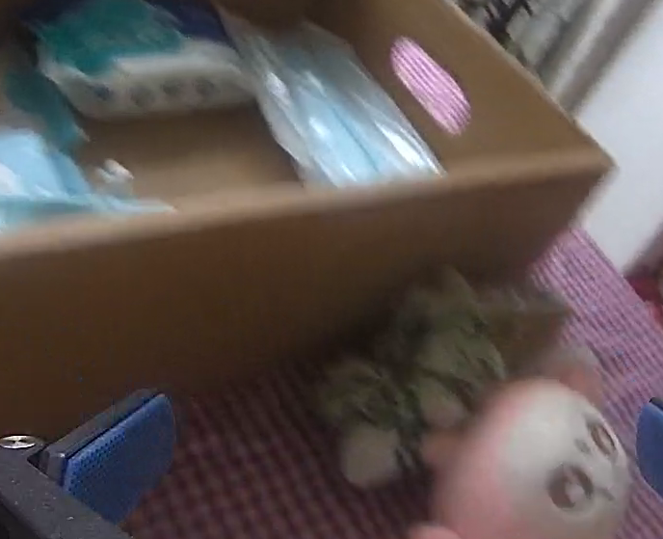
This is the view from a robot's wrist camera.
<question>I'd like the distance from the camera to point column 523, row 469.</question>
<answer>Roughly 0.271 meters.</answer>
<question>Verify: point column 532, row 16 has smaller depth from the camera than point column 479, row 351. (Y/N)</question>
<answer>N.</answer>
<question>Out of point column 9, row 527 and point column 465, row 479, which is closer in?</question>
<answer>Point column 9, row 527.</answer>
